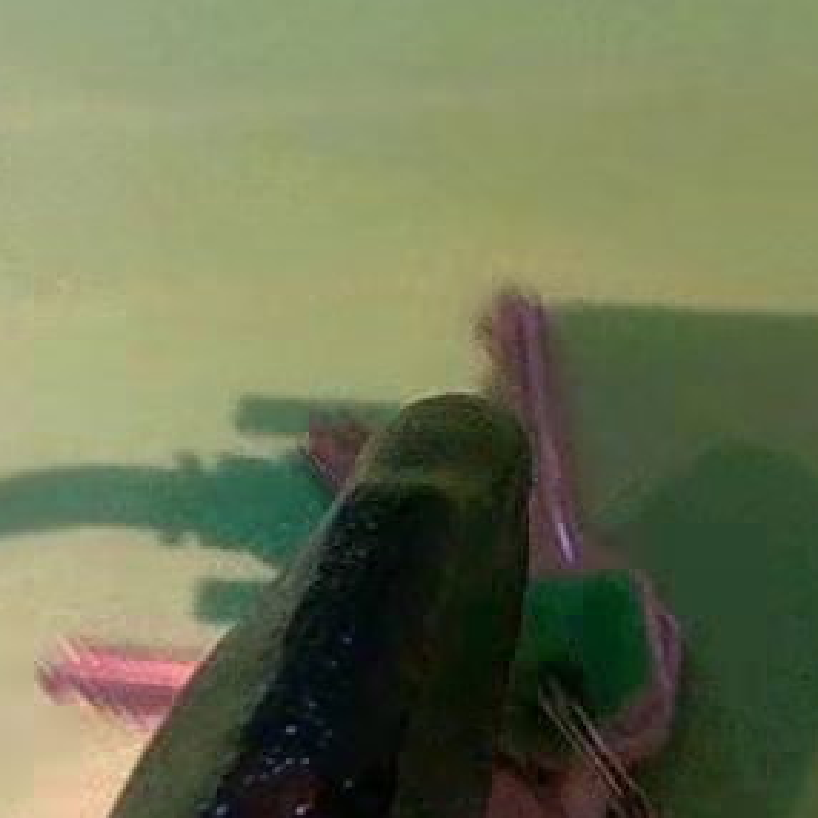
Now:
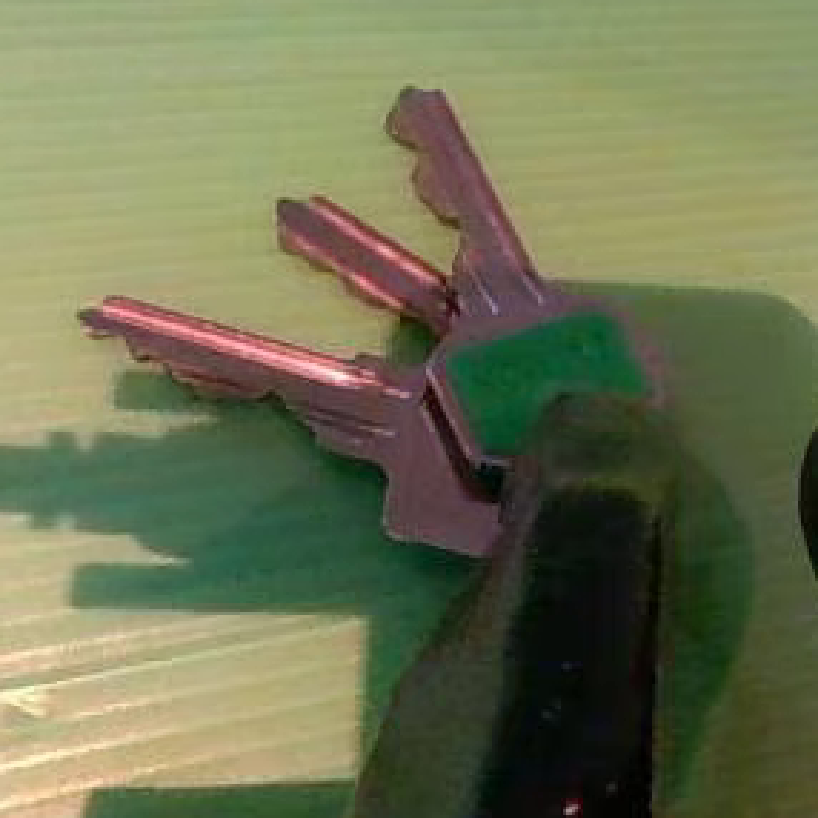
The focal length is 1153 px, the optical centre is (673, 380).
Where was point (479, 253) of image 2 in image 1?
moved
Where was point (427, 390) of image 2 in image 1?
moved
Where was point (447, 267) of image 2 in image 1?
moved
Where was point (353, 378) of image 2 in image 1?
moved
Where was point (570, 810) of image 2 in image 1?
on the gripper
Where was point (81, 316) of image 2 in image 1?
moved
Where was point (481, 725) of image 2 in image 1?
on the gripper
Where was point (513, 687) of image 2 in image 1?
on the gripper
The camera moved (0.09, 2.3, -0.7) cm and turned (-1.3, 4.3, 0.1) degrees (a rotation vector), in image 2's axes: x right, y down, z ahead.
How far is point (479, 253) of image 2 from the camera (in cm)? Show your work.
Same point in image 1: it moved, so can't triangulate
Depth by eye ~ 12.3 cm
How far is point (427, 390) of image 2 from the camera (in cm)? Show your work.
Same point in image 1: it moved, so can't triangulate
Depth by eye ~ 11.2 cm
